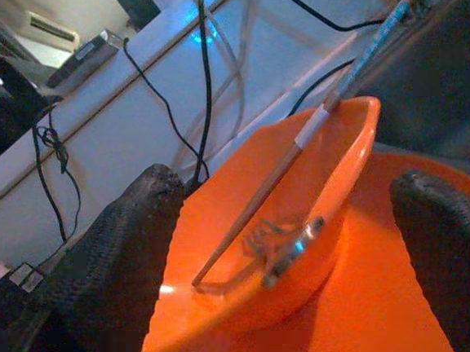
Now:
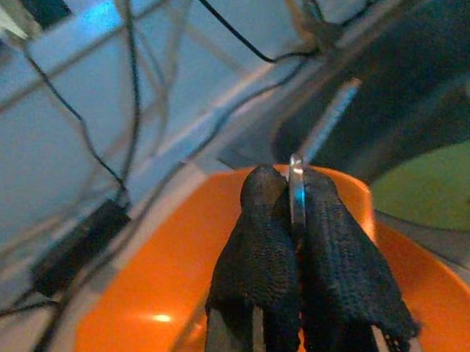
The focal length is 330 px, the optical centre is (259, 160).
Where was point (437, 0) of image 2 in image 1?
out of view
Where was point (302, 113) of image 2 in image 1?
[381, 83]
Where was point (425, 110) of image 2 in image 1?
out of view
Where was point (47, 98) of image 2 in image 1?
[142, 87]
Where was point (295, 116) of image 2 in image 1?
[373, 87]
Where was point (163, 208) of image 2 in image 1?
hidden
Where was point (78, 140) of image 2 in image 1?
[167, 123]
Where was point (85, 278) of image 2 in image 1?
hidden
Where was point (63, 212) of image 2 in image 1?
hidden
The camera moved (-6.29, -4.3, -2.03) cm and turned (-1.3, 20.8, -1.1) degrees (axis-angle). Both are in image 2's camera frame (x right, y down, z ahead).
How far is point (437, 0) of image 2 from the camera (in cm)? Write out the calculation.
Match in image 1: out of view, so can't triangulate
Depth by eye ≈ 52.8 cm
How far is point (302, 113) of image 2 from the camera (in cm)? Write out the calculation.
Match in image 1: (381, 83)
Lens distortion: small
Without the rotation = (381, 83) rotated by (1.3, -20.8, 1.1) degrees = (258, 81)
Disparity in x = 258 - 302 = -44 px
Pixels from centre = 258 - 259 = -1 px
Depth = (focal length × move right - pixels from centre × move ahead) / disparity = (330 × (-6.29) - (-1) × (-2.03)) / (-44) = (-2075.7 - 2.03) / (-44) = -2077.73 / (-44) = 47.2 cm
